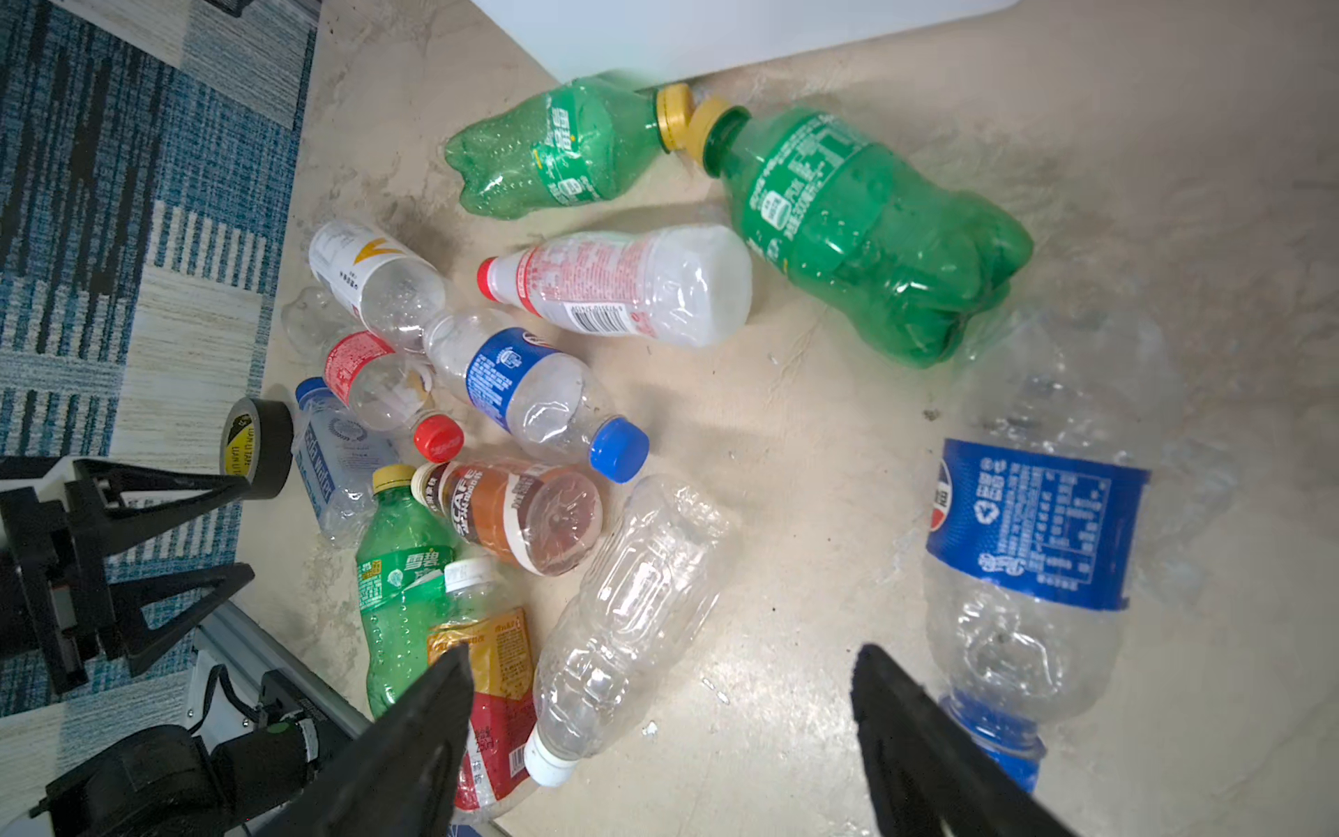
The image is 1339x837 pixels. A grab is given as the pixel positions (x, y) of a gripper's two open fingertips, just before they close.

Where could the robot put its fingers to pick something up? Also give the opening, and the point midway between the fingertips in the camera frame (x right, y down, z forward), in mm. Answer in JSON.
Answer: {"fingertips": [[573, 589], [675, 705]], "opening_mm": 78, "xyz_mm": [-22, 111, 244]}

